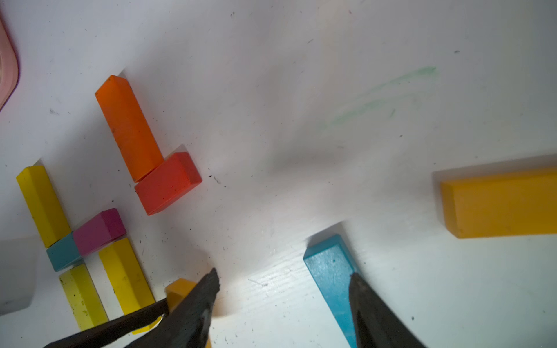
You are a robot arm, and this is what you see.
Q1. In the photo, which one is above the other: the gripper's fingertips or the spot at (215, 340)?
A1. the gripper's fingertips

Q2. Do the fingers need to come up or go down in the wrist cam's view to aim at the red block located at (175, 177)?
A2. up

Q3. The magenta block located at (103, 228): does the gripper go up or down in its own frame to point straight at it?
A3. down

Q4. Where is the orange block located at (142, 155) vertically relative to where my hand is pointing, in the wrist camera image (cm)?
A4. up: 2.2 centimetres

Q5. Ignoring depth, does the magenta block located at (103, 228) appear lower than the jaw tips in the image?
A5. no

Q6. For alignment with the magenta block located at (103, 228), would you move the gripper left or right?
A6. left

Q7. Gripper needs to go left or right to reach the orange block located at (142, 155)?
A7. left

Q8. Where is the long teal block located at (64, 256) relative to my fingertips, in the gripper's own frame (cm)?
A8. left: 25.0 centimetres, down: 9.5 centimetres, forward: 9.8 centimetres

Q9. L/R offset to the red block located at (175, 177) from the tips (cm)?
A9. left: 8.9 centimetres

